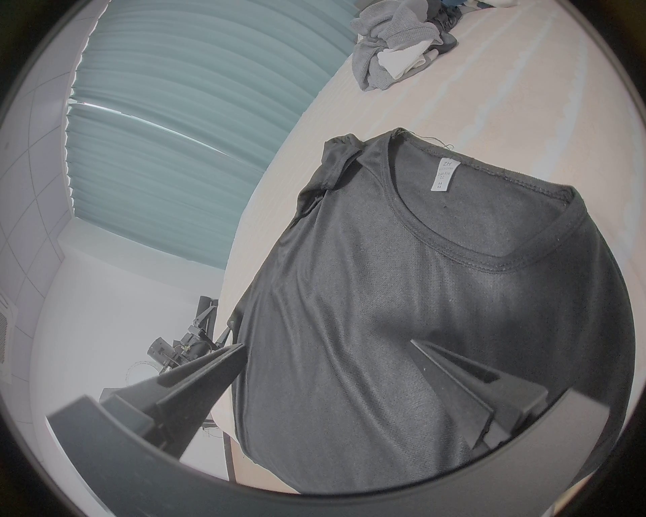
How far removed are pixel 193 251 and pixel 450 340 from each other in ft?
8.730

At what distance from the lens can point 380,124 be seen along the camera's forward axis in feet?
0.702

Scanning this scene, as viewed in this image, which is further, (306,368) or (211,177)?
(211,177)

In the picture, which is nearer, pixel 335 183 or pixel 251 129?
pixel 335 183

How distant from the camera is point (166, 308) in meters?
1.654

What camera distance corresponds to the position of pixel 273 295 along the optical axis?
0.972 ft

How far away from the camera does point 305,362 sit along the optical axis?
0.185 m

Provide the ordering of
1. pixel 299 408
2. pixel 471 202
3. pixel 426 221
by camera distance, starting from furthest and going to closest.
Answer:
pixel 299 408
pixel 426 221
pixel 471 202

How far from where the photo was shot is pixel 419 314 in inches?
4.36

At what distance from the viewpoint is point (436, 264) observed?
11.1 centimetres

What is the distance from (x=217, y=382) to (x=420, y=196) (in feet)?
0.615

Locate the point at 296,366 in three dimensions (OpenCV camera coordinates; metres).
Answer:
(-0.032, 0.134, 0.194)

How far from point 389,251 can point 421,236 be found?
31mm

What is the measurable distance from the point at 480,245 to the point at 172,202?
228.6 cm

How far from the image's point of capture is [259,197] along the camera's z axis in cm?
90.9

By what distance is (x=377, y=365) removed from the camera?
0.396 ft

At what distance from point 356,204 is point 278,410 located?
0.298 m

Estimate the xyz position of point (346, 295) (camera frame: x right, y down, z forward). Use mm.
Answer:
(24, 37, 171)

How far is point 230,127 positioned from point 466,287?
1.699m

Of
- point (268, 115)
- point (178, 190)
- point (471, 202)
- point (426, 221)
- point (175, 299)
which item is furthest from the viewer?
point (175, 299)

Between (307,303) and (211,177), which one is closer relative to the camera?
(307,303)

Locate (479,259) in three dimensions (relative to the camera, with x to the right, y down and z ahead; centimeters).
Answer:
(10.0, 0.1, 8.8)

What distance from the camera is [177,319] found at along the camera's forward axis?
1.706m
